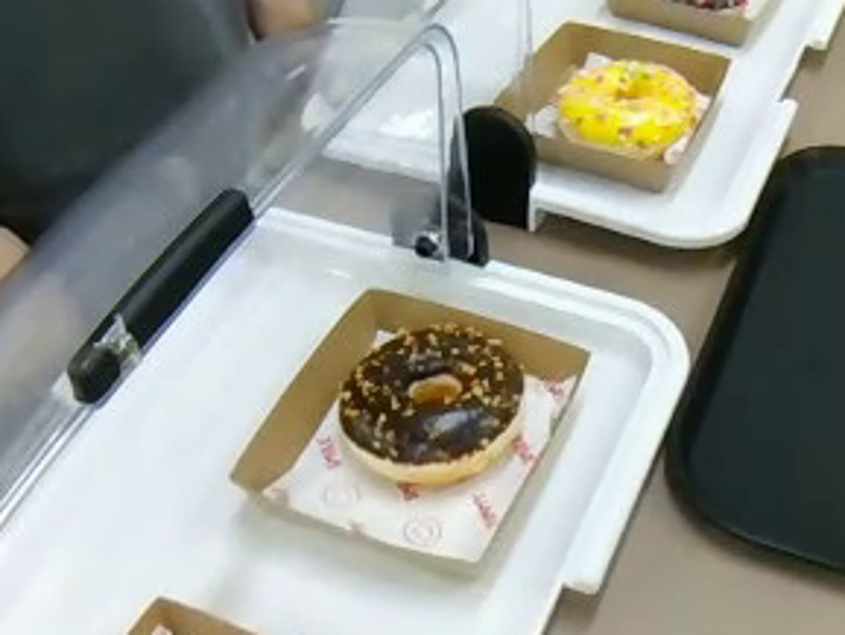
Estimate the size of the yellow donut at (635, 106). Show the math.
Real span ≈ 9.3 cm
Edges: (562, 89), (695, 122)
Apparent span = √((695 - 562)² + (122 - 89)²) = 137 px
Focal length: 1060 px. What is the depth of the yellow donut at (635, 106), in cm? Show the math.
Distance = focal length · real span / apparent span = 1060 · 9.3 / 137 = 72.0 cm
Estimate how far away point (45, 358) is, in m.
0.329
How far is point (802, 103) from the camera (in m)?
0.751
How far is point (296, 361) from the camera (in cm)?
56.2
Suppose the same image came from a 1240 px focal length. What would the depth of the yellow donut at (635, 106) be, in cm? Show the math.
Distance = focal length · real span / apparent span = 1240 · 9.3 / 137 = 84.2 cm
